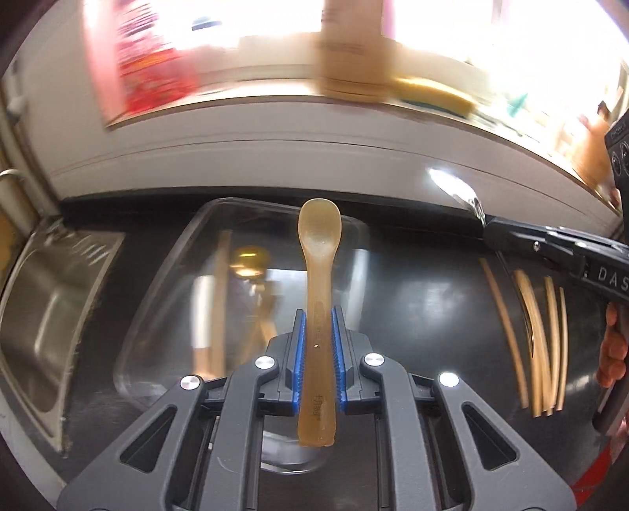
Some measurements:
Estimate depth: the spot at (173, 89).
(a) 46 centimetres
(b) 22 centimetres
-> (b) 22 centimetres
Work out how far the spot at (417, 206) is from the tan plastic spoon near (319, 252).
(a) 8 centimetres
(b) 14 centimetres
(c) 5 centimetres
(d) 24 centimetres
-> (d) 24 centimetres
Depth comparison between the tan plastic spoon near (319, 252) and the spot at (281, 289): which is farther?
(a) the spot at (281, 289)
(b) the tan plastic spoon near (319, 252)
-> (a) the spot at (281, 289)
Are the camera and the spot at (314, 235) less than 6 centimetres apart?
(a) No
(b) Yes
-> (a) No
Tell me the distance from the camera to the spot at (448, 261).
(a) 31 centimetres
(b) 54 centimetres
-> (a) 31 centimetres
what is distance of the spot at (249, 186) to the camera
(a) 33 centimetres
(b) 17 centimetres
-> (a) 33 centimetres
What distance separates the spot at (300, 169) from the camera?
(a) 16 centimetres
(b) 30 centimetres
-> (b) 30 centimetres
